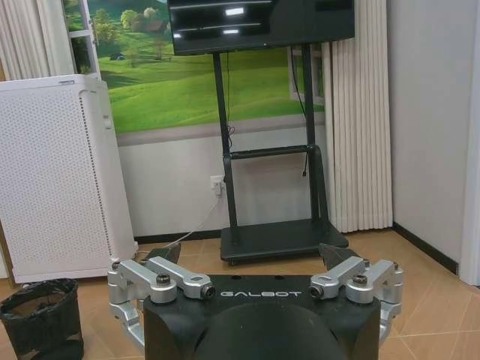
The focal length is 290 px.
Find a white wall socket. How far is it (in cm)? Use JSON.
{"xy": [217, 179], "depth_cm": 194.6}
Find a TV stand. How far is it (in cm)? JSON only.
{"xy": [298, 236], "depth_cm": 171.4}
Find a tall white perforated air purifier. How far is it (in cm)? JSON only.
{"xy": [65, 217], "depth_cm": 146.1}
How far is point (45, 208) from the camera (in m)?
1.452
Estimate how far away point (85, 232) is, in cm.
147.9
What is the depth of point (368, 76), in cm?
165.9
